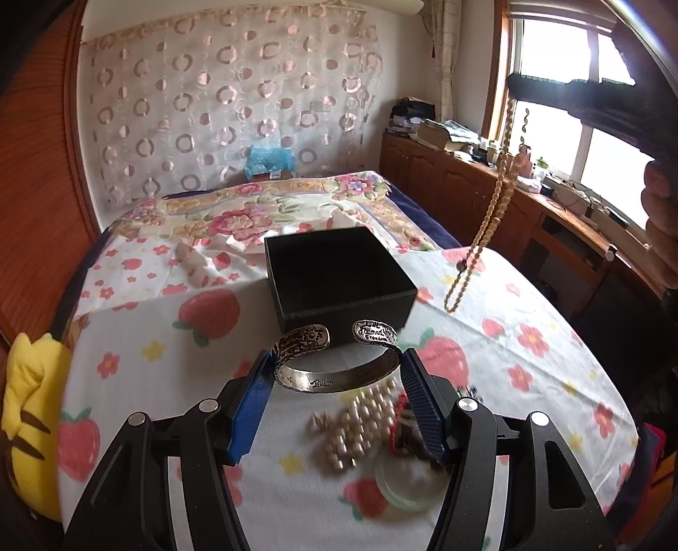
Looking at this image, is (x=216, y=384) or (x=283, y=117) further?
(x=283, y=117)

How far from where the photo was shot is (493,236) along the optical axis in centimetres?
128.0

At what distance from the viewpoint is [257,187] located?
1206 millimetres

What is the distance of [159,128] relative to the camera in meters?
1.250

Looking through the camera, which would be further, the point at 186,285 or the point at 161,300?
the point at 186,285

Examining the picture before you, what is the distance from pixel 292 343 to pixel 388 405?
0.388 ft

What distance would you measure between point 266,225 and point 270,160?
3.434 ft

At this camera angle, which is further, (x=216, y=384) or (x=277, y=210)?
(x=277, y=210)

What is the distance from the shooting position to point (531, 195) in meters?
1.004

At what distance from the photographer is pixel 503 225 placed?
1.192 meters

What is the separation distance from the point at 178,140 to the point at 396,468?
2.070 meters

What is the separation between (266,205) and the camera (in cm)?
110.1

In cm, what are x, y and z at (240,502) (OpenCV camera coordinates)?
(-7.1, 15.5, 13.0)

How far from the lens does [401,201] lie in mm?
1220

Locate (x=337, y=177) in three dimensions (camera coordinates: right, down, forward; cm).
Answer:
(-0.3, -61.1, 135.0)

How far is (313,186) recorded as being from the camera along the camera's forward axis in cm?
125.5

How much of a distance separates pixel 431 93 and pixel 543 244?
1573 mm

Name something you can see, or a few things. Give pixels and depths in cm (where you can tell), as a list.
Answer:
- strawberry-print cloth (530,339): 26.8 cm
- necklace (491,214)
- open black box (339,276): 32.5 cm
- engraved silver cuff bracelet (337,360)
- yellow plush toy (30,407)
- pale jade bangle (407,479)
